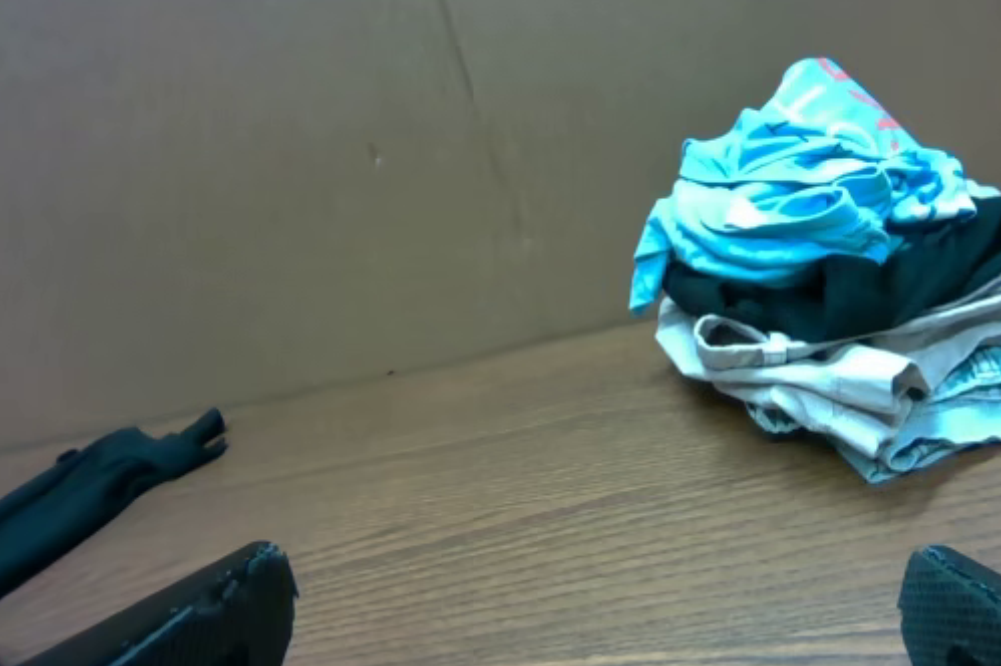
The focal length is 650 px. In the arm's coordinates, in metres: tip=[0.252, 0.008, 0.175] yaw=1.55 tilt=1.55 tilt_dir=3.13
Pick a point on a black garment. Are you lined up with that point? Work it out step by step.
Black garment: pixel (853, 299)
Going straight down, the gripper lands: below the image
Error right in the image ≈ 0.115 m
Error up in the image ≈ 0.247 m
Image right, in the arm's axes = (cos(yaw), sin(yaw)) = (cos(1.55), sin(1.55)) = (0.021, 1.000)
Image up, in the arm's axes = (-sin(yaw), cos(yaw)) = (-1.000, 0.021)
Move = error right × image right + error up × image up = 0.115 × (0.021, 1.000) + 0.247 × (-1.000, 0.021) = (-0.245, 0.120) m
New position = tip + move = (0.252, 0.008) + (-0.245, 0.120) = (0.007, 0.128) m
Length of the move = √((-0.245)² + 0.120²) = 0.273 m
Lined up (within 0.02 m)? 0.273 ≥ 0.02, so no
